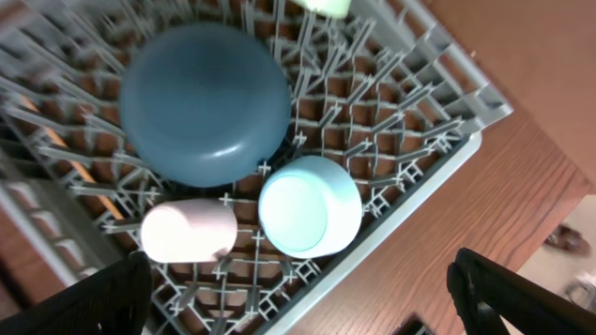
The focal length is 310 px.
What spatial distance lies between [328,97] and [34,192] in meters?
0.365

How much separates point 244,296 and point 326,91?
0.966 ft

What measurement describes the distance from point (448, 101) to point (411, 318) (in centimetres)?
30.7

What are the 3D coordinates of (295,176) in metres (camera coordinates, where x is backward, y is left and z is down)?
(-0.318, 0.003, 0.010)

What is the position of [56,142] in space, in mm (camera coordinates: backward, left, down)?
(-377, 304, -32)

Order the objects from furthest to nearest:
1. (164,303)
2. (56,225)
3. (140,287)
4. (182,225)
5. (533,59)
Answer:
(533,59), (164,303), (56,225), (182,225), (140,287)

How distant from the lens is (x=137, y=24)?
0.407 meters

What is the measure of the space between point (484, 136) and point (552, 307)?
0.475 metres

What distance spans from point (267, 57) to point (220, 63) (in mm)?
52

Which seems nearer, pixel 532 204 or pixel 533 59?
pixel 533 59

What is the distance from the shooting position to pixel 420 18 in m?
0.366

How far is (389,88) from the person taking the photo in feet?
1.453

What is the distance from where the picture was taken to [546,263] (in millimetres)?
1373

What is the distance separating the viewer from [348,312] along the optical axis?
415 millimetres

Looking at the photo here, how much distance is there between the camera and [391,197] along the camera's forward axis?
429mm

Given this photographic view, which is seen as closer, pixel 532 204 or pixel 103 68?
pixel 103 68

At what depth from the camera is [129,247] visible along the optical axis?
0.384 m

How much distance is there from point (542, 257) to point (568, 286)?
17.5 centimetres

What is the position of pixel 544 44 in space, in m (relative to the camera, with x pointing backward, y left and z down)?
(-0.392, -0.320, -0.159)

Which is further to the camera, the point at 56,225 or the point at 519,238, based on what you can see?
the point at 519,238

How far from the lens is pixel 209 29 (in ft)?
1.092

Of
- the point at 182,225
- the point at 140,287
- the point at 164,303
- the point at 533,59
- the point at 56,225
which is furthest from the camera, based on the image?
the point at 533,59

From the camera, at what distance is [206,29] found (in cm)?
33.2
